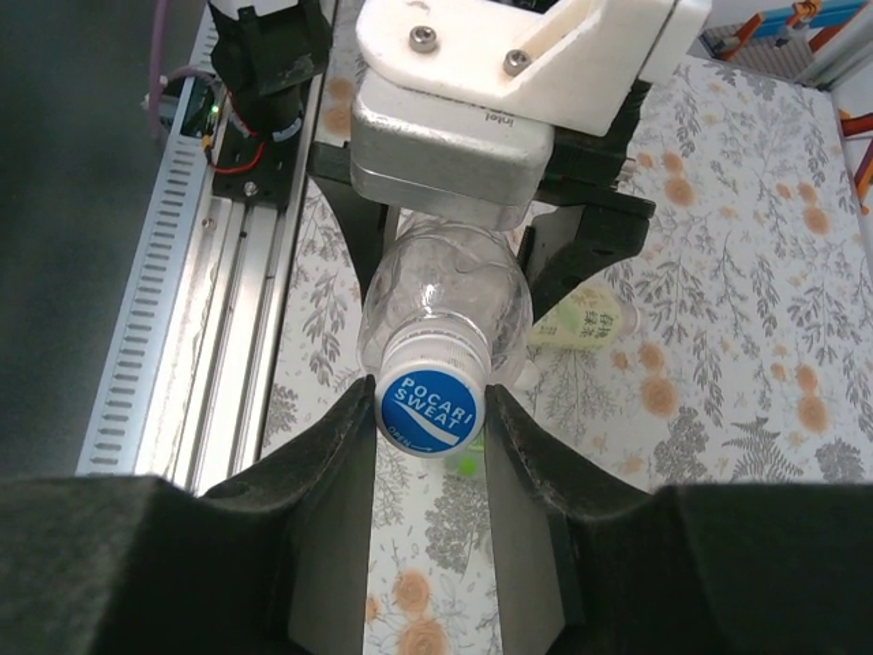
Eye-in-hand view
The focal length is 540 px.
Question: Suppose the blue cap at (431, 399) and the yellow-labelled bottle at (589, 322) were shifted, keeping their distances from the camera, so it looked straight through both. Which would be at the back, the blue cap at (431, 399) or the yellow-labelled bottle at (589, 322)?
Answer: the yellow-labelled bottle

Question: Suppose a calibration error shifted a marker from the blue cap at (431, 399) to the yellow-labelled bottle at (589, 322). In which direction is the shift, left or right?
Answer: right

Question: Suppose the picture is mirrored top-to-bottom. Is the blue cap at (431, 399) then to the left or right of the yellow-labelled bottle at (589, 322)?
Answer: left

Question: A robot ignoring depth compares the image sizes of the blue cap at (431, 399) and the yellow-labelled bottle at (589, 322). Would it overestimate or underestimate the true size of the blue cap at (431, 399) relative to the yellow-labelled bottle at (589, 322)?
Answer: overestimate

